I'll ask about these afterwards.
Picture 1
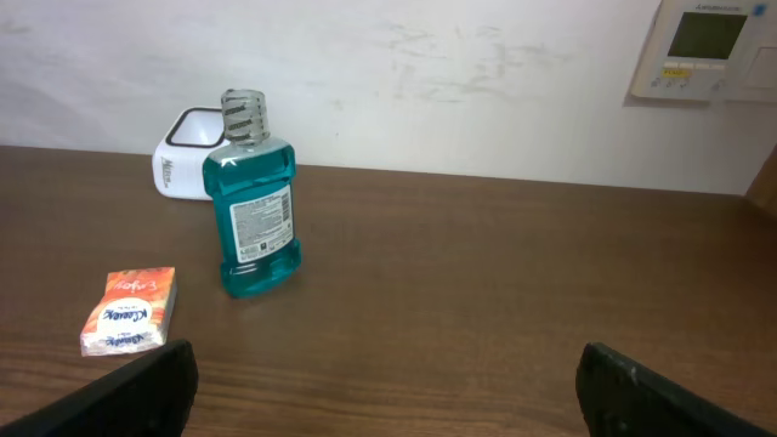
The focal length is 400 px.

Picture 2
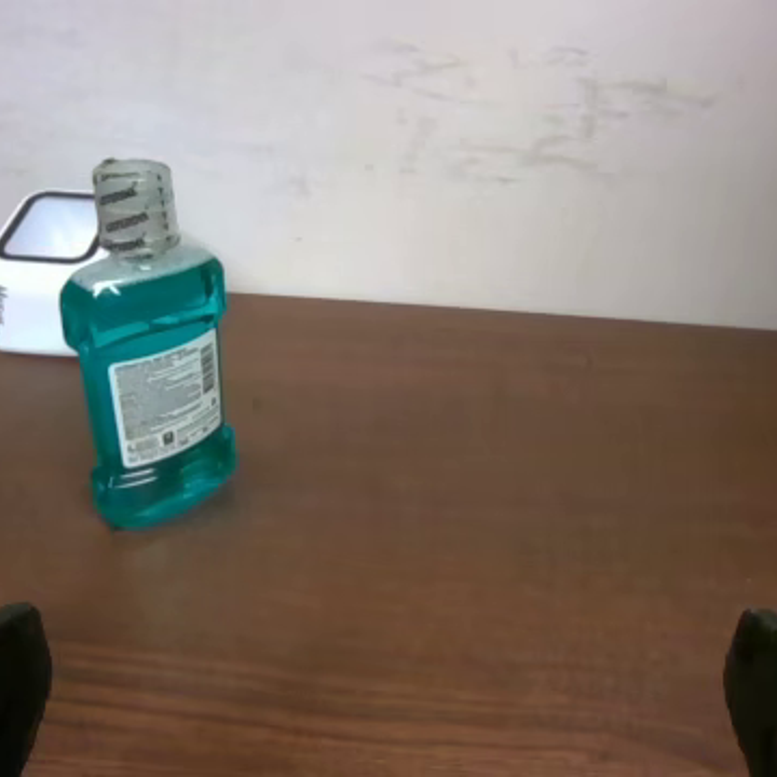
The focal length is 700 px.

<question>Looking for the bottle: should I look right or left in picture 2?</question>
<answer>left</answer>
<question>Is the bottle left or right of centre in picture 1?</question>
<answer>left</answer>
